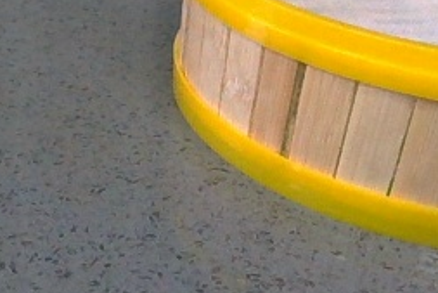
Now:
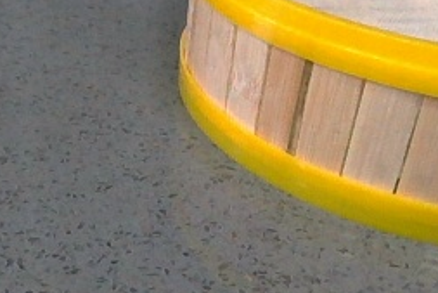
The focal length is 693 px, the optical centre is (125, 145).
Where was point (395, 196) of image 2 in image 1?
[389, 198]
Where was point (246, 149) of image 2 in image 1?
[240, 151]
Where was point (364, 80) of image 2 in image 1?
[357, 82]
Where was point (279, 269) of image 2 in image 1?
[272, 272]
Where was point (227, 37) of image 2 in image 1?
[221, 39]
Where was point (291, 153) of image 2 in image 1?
[285, 155]
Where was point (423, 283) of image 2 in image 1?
[417, 285]
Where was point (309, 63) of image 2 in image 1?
[302, 65]
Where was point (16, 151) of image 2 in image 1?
[9, 154]
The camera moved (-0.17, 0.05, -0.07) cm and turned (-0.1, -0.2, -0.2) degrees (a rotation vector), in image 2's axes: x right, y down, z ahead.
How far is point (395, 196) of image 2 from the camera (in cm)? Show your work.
Same point in image 1: (389, 198)
Lens distortion: small
Corrected for the turn = (389, 198) rotated by (0.1, 0.2, 0.2) degrees = (392, 198)
Shift in x = 392 - 395 = -3 px, too small to triangulate
Estimated depth: about 22.4 cm
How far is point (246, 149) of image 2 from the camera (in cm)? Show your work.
Same point in image 1: (240, 151)
Lens distortion: small
Corrected for the turn = (240, 151) rotated by (0.1, 0.2, 0.2) degrees = (242, 150)
Shift in x = 242 - 246 = -4 px, too small to triangulate
Estimated depth: about 25.4 cm
